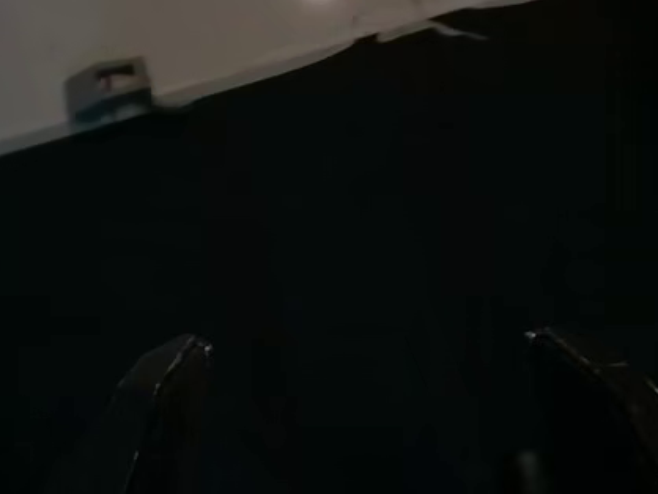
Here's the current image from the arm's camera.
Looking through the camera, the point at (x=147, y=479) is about 7.6 cm away.
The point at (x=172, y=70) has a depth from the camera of 76.2 cm.
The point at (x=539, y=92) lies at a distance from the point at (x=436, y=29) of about 14.6 cm.
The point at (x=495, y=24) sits 81.1 cm from the camera.
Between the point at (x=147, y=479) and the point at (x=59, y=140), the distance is 70.1 cm.
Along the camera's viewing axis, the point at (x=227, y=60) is 77.3 cm out.
